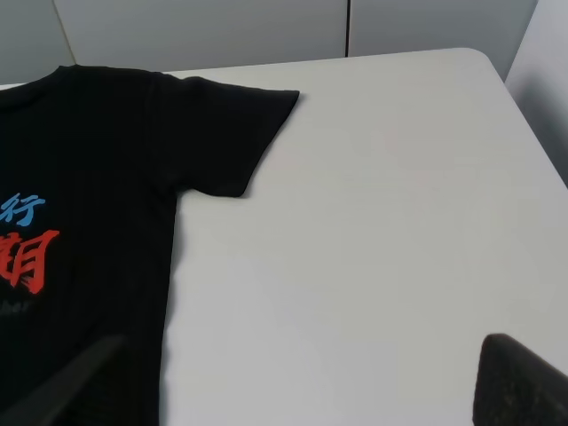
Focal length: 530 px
(1) Out of point (139, 251) and point (477, 29), which one is the farther away?
[A] point (477, 29) [B] point (139, 251)
Solution: [A]
(2) Relative to point (63, 401), how far back does point (210, 297) sit?
[A] 223 mm [B] 552 mm [C] 867 mm [D] 351 mm
Solution: [D]
(3) How far away from the viewer does point (376, 317) sit?
[A] 414 mm [B] 71 mm [C] 128 mm [D] 230 mm
Solution: [A]
(4) I'd like the distance from the camera to point (204, 55).
[A] 388 mm [B] 755 mm [C] 1469 mm [D] 2856 mm
Solution: [B]
(5) What's the range from the camera to point (67, 383)?
[A] 48 mm [B] 89 mm
Solution: [B]
(6) Measure the straight-line distance from point (477, 29) to point (139, 251).
[A] 567 mm [B] 1235 mm
Solution: [A]
